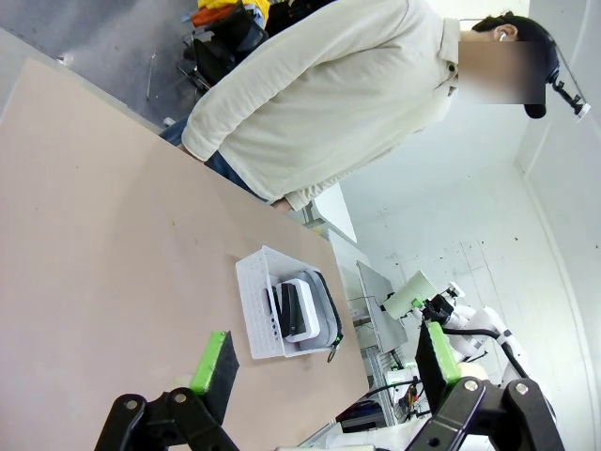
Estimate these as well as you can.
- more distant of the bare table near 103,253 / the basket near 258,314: the basket
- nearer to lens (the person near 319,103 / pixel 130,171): pixel 130,171
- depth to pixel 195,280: 54.0 centimeters
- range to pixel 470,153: 339.7 centimeters
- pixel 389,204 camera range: 405.5 centimeters
